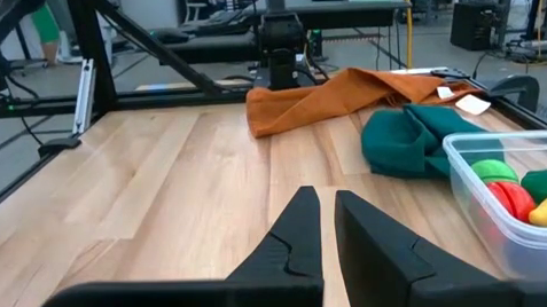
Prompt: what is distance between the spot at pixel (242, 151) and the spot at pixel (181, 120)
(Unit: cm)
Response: roughly 18.9 cm

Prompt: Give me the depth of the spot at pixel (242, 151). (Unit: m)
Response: Depth: 0.552 m.

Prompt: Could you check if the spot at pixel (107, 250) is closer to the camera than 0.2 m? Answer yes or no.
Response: no

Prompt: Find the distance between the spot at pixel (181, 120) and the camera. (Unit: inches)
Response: The depth is 26.9 in.

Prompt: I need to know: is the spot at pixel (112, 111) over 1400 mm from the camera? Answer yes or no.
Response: no

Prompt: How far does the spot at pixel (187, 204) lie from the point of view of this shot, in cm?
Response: It's about 43.6 cm away.

